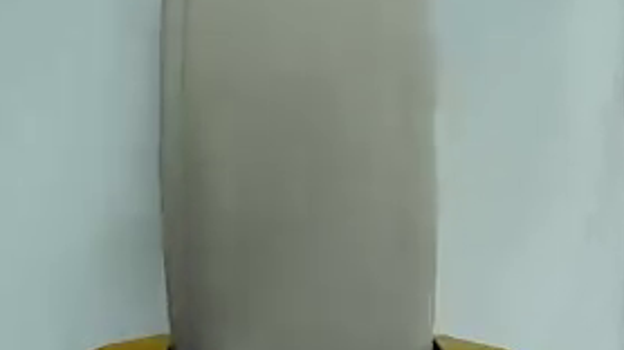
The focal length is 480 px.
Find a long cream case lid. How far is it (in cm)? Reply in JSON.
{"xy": [292, 124], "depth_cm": 9.5}
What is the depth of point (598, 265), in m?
0.223
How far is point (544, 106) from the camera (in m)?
0.230
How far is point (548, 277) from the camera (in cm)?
21.4
